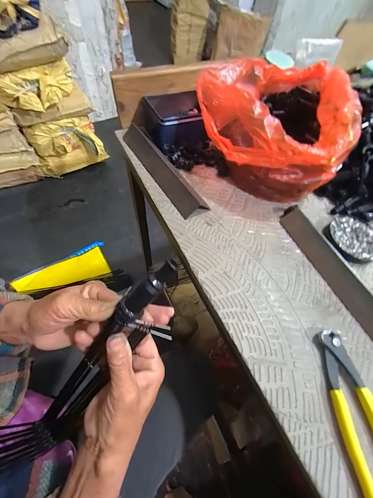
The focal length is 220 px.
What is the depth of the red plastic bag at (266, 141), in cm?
40.0
